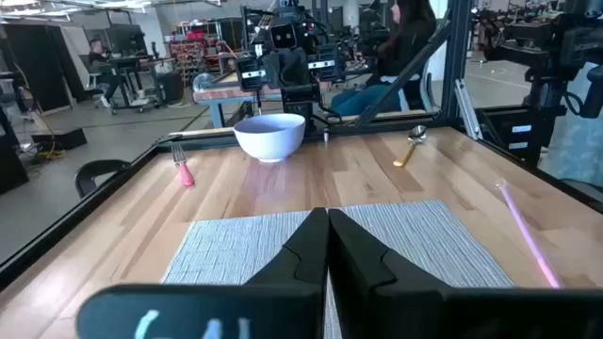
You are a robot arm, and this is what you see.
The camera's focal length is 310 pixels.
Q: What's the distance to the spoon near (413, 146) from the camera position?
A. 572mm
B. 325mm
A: A. 572mm
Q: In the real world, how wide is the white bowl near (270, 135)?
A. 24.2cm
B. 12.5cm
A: B. 12.5cm
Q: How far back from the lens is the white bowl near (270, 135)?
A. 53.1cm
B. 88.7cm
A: A. 53.1cm
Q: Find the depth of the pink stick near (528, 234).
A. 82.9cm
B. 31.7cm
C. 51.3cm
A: B. 31.7cm
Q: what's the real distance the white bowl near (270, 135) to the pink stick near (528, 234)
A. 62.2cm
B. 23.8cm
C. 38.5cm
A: C. 38.5cm
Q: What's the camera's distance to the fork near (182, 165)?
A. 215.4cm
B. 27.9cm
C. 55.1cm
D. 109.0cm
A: C. 55.1cm
